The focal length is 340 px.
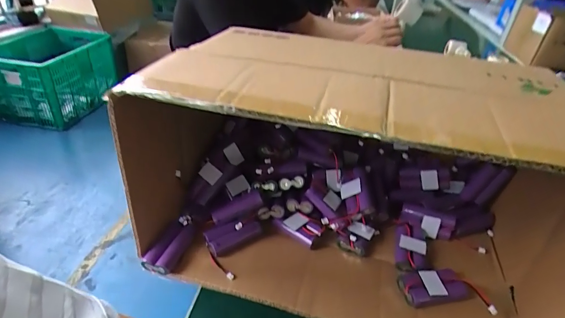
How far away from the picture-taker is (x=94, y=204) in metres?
1.44

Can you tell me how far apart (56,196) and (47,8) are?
153.0cm

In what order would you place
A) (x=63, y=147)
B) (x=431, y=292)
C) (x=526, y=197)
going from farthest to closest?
(x=63, y=147) → (x=526, y=197) → (x=431, y=292)

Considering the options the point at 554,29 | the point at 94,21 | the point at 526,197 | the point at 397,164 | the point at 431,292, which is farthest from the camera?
the point at 94,21

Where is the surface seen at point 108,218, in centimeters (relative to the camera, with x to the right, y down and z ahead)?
(-71.0, 24.5, 139.3)

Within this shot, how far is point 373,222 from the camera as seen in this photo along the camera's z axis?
0.44m

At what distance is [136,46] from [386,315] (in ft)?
7.61

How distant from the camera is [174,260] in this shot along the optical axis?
0.39m

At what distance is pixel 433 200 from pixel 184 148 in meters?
0.35

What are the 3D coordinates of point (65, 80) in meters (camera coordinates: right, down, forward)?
(-1.216, -0.439, 1.899)

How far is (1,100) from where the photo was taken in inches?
73.57

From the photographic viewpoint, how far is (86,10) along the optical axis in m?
2.13

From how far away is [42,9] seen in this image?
222.1 centimetres

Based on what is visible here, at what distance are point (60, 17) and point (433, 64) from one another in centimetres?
248.7

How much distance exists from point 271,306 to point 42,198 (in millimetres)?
1554

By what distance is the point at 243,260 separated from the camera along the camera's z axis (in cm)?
40.8

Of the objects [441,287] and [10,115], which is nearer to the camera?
[441,287]

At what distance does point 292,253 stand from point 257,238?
0.156ft

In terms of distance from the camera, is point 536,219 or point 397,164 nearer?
point 536,219

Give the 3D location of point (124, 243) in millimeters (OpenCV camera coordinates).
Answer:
(-616, 330, 1327)

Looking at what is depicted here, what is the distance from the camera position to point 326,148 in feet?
1.56

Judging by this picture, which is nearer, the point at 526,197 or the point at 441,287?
the point at 441,287

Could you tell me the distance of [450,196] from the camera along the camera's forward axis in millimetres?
490
